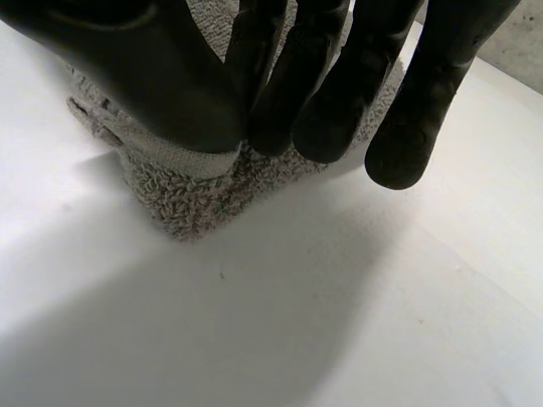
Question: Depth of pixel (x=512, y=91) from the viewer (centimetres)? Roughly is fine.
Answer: 51

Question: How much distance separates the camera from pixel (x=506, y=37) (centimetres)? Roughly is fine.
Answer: 58

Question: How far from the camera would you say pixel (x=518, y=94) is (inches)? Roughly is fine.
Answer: 20

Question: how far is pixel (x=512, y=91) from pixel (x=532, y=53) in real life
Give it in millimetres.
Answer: 118

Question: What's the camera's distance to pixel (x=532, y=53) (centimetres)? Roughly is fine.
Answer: 57

